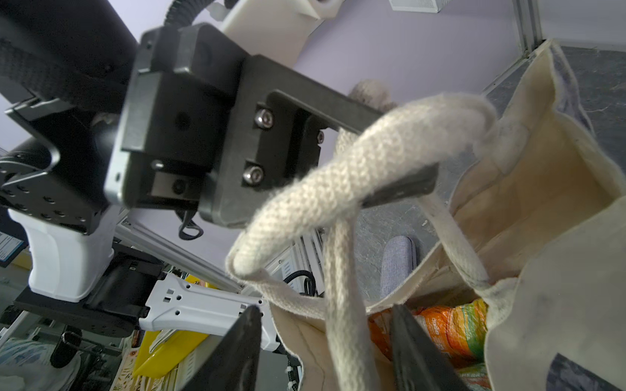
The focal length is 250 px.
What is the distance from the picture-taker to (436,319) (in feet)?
0.946

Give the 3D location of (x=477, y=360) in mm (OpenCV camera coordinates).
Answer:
(168, 157, 263)

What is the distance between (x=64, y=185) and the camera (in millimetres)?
163

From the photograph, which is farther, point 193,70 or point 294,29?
point 294,29

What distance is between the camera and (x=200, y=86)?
0.094 meters

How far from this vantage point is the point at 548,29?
21.50 inches

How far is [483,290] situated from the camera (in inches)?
6.43

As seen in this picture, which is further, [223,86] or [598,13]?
[598,13]

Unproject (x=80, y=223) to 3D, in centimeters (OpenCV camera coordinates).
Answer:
(-16.5, 1.8, 19.1)

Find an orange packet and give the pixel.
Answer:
(448,329)

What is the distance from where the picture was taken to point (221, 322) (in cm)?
38.7

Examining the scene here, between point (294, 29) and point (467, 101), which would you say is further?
point (294, 29)

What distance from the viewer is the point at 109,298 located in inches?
12.55

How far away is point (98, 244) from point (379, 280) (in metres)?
0.445

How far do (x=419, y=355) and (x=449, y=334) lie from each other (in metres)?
0.262

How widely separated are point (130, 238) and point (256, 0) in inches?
26.14

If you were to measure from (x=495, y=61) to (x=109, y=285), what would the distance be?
2.901ft

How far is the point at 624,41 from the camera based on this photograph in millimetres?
434
